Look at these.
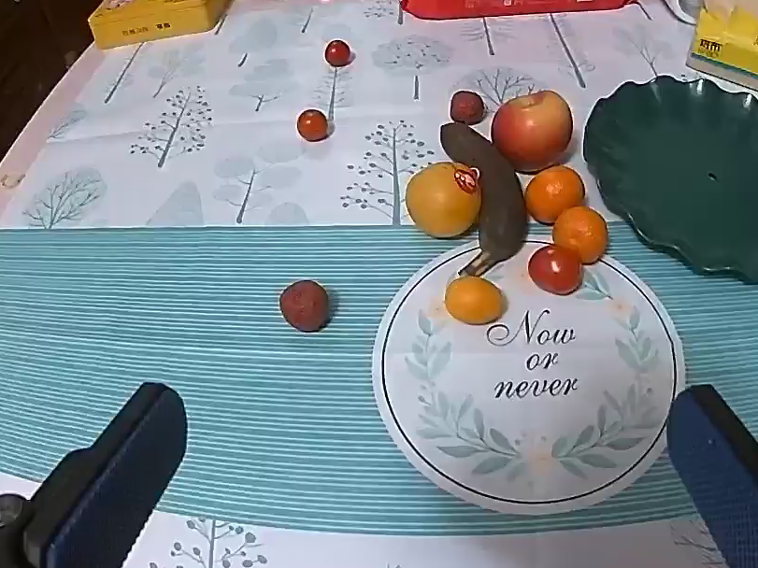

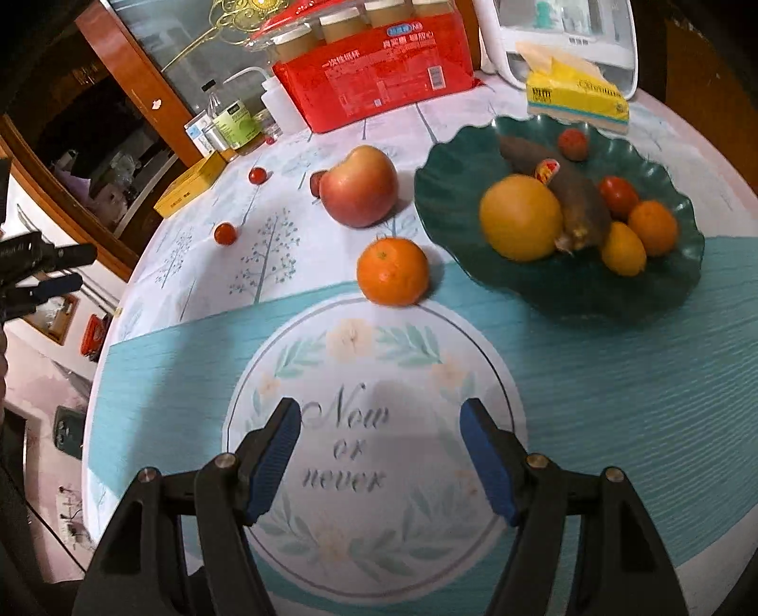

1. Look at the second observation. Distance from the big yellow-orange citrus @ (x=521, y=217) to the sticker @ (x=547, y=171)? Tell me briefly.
The distance separating the sticker @ (x=547, y=171) and the big yellow-orange citrus @ (x=521, y=217) is roughly 6.4 centimetres.
